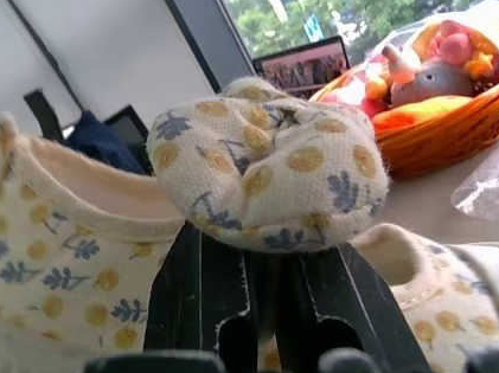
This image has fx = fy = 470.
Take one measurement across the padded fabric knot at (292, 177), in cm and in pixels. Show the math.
Real size: about 4.1 cm
Opposite edges: (150, 132), (381, 205)
Apparent size = sqrt((381 - 150)^2 + (205 - 132)^2) = 242 px
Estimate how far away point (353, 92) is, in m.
0.571
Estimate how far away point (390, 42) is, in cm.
53.5
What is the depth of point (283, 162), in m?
0.069
